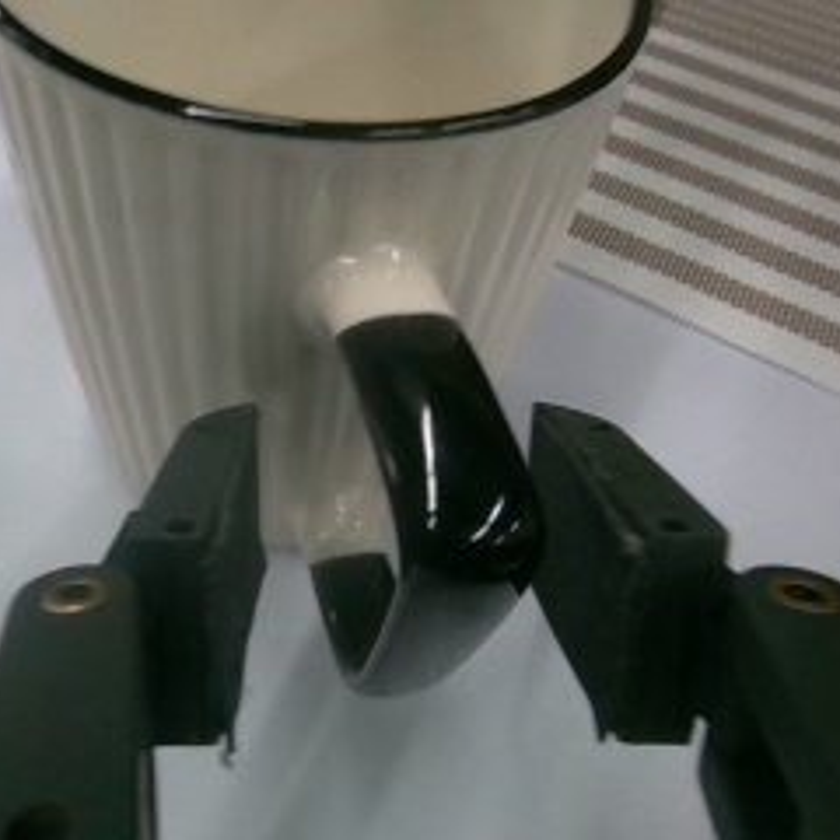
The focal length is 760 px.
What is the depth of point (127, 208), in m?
0.086
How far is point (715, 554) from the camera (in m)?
0.068
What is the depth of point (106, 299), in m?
0.101
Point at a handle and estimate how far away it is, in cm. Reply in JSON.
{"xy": [411, 621], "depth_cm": 7.1}
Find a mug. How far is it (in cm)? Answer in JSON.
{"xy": [302, 166], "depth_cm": 7.6}
